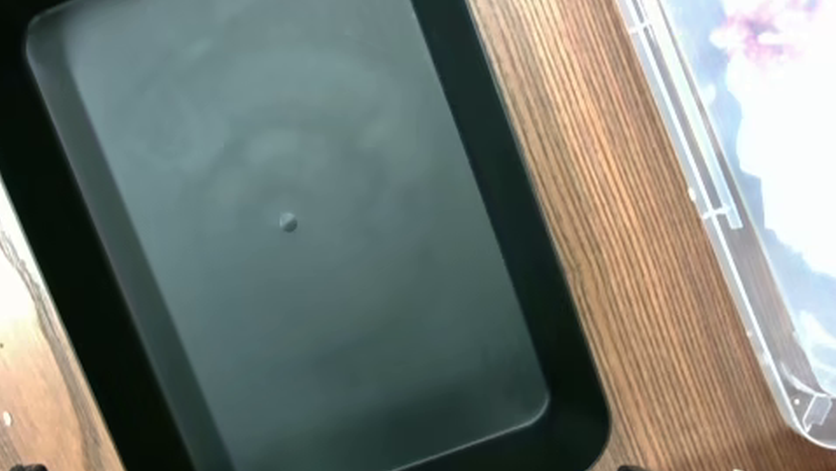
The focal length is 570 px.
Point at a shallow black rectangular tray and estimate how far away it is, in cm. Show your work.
Location: (249, 128)
Edges: (57, 301), (513, 138)
Size in pixels = √((513 − 57)² + (301 − 138)²) = 484 px
Real size ≈ 19.3 cm
Depth = focal length × real size ÷ size in pixels = 570 × 19.3 ÷ 484 = 22.7 cm
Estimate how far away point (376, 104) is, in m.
0.249
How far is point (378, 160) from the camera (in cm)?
25.1
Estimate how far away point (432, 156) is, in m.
0.250
